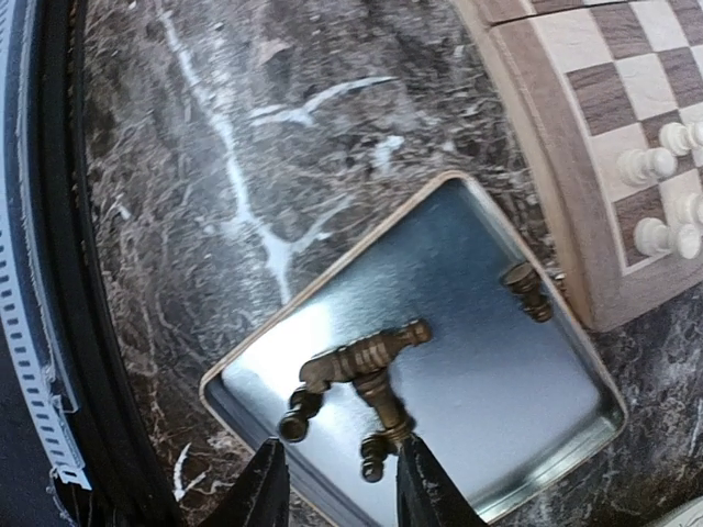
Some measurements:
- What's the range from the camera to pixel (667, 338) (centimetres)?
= 15.7
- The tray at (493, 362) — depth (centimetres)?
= 17.0
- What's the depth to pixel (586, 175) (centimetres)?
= 13.2
